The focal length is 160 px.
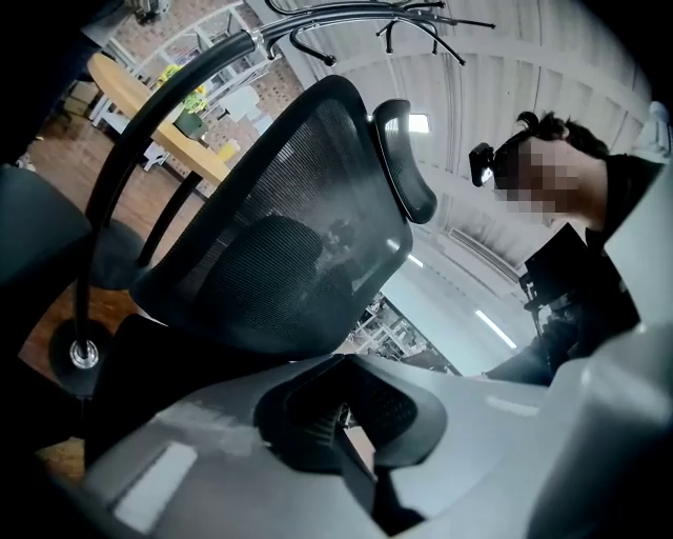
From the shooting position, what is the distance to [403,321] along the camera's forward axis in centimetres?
356.2

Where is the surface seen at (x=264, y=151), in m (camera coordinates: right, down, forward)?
(-0.096, -0.154, 0.161)

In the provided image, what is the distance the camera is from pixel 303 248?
0.266m

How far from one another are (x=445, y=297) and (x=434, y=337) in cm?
97.1

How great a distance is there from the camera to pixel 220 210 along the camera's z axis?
0.517 feet

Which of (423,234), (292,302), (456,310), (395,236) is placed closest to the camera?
(292,302)

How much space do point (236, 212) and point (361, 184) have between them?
0.787 ft

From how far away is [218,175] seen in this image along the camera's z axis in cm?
36.8

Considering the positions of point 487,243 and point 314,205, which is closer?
point 314,205

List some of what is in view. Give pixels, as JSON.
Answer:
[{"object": "mesh backrest", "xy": [273, 242]}]

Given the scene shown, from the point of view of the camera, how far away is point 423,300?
3.611 meters

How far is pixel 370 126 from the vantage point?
0.251 metres

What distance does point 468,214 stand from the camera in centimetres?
181.6

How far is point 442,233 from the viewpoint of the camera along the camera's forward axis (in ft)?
7.657

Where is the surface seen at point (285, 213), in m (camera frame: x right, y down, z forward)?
(-0.081, -0.089, 0.220)

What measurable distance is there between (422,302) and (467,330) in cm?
126.2

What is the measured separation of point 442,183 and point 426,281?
2474 millimetres

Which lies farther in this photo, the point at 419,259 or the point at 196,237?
the point at 419,259
